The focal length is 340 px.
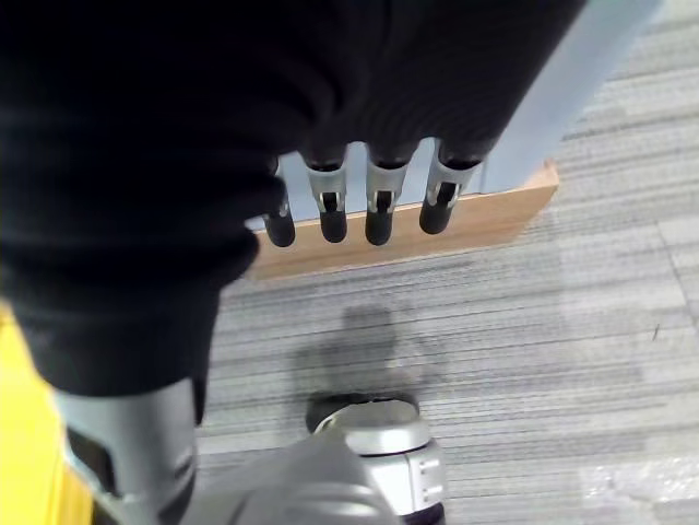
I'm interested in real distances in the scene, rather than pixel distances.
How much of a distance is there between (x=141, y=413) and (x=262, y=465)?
167 millimetres

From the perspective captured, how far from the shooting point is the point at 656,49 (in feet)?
1.888

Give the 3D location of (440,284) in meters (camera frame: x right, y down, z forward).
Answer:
(0.182, 0.010, 0.590)

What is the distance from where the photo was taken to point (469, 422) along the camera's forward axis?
0.541 m

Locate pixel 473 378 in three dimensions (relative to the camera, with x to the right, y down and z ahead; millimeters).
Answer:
(222, 159, 553)

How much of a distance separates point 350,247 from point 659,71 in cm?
59.7

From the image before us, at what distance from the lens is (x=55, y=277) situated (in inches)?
1.94

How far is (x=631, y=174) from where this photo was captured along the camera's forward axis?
1.817 ft

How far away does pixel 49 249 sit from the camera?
0.049 m

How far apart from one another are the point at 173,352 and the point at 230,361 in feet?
2.011

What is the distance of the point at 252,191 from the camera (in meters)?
0.063

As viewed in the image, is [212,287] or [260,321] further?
[260,321]

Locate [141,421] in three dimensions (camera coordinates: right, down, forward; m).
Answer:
(-0.036, 0.027, 0.065)

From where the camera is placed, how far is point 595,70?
0.756ft

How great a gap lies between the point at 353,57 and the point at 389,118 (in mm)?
23

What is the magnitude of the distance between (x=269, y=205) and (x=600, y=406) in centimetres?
63.0

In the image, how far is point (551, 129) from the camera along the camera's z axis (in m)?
0.289

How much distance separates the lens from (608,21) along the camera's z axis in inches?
7.82

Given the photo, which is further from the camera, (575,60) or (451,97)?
(575,60)

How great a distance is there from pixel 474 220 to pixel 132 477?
48.2cm

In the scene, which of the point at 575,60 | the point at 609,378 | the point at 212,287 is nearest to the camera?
the point at 212,287

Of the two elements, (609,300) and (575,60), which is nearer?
(575,60)

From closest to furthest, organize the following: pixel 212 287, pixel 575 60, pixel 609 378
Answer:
pixel 212 287
pixel 575 60
pixel 609 378
